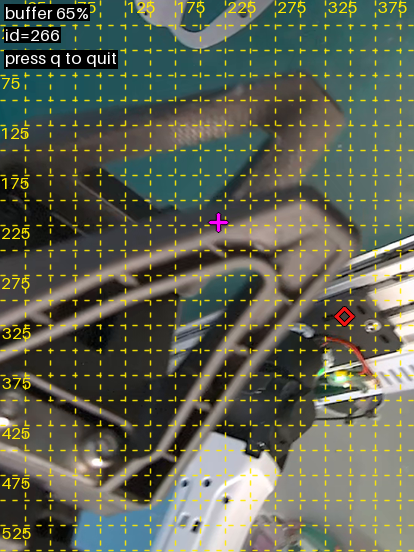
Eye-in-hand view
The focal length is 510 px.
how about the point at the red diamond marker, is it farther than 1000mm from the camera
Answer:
nope
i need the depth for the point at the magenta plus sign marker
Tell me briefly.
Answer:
It's roughly 88mm from the lens.
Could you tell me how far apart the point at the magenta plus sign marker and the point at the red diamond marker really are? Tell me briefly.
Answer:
Close to 437mm.
